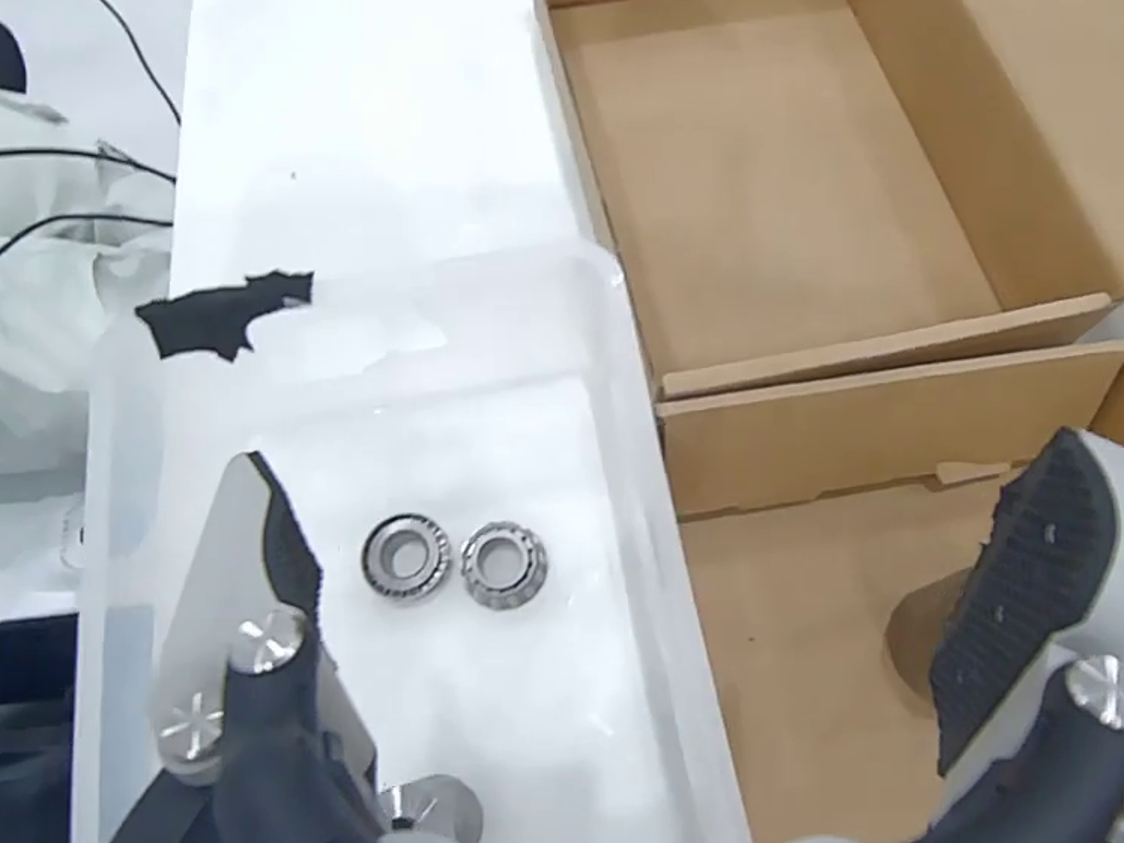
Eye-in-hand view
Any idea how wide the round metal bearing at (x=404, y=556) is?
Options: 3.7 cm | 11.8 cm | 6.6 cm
3.7 cm
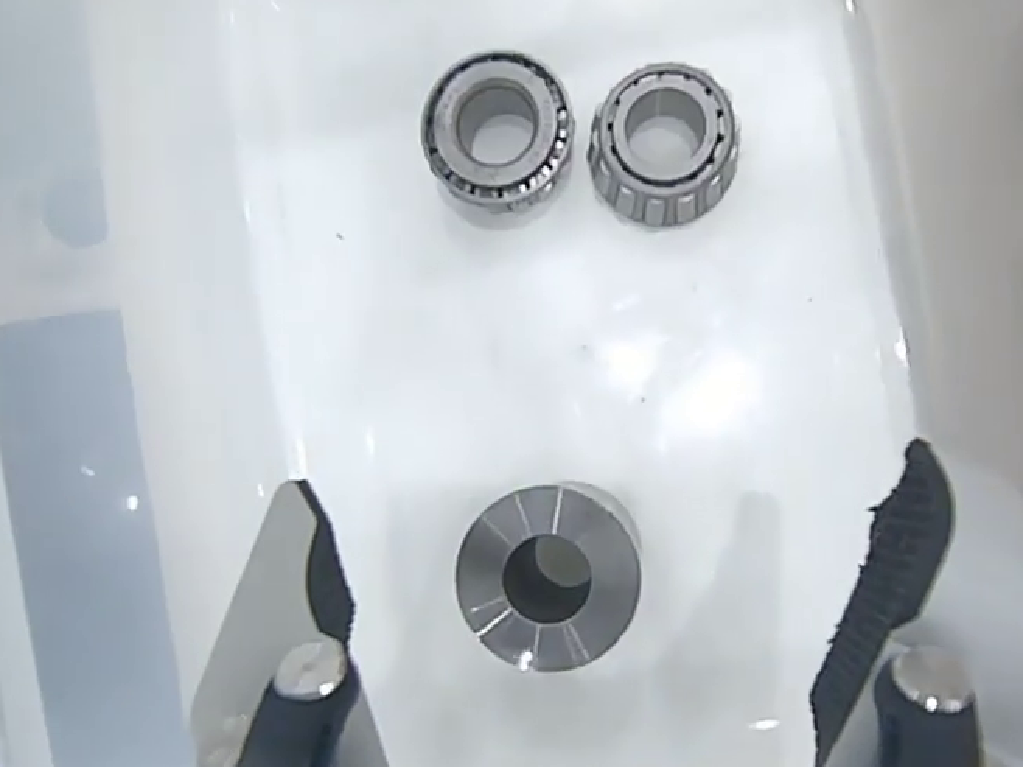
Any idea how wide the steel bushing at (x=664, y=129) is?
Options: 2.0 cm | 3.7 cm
3.7 cm
